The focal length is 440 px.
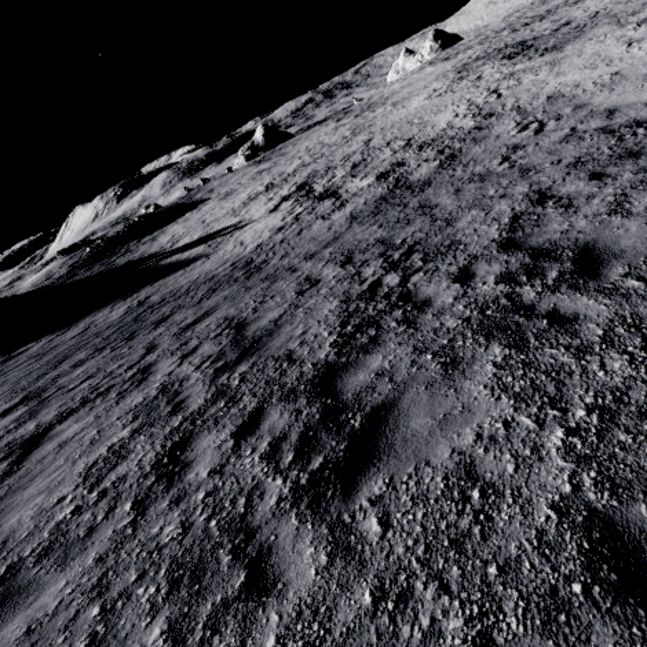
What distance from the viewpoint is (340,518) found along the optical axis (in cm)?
397

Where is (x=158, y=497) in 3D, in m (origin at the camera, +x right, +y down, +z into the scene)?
(-1.86, 1.97, 5.45)

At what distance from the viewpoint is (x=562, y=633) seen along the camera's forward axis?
2.52 meters

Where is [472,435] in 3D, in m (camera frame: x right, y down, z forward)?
(1.41, 1.03, 4.10)

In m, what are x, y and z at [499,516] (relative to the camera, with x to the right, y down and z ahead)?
(1.32, 1.43, 3.29)

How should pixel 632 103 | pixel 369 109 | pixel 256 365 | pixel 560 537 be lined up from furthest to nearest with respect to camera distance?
pixel 369 109 → pixel 632 103 → pixel 256 365 → pixel 560 537

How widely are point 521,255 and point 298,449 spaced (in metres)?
4.72

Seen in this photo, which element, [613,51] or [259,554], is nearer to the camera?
[259,554]

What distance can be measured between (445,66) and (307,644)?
6542cm

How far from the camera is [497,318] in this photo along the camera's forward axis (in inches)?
223

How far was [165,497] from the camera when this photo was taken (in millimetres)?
5392

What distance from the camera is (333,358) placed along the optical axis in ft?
21.8

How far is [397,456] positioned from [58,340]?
16441 mm

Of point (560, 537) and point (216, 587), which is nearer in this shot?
point (560, 537)

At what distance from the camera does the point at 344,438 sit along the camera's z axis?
490 cm

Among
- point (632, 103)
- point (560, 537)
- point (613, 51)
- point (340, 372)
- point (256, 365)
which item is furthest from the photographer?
point (613, 51)

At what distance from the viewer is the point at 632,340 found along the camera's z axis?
422cm

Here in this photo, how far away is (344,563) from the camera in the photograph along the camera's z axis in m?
3.57

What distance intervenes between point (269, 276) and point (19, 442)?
22.1ft

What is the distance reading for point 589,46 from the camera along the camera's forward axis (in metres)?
20.9

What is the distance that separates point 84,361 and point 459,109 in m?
22.7

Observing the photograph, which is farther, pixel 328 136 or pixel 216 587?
pixel 328 136

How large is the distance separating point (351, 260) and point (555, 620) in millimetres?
8872
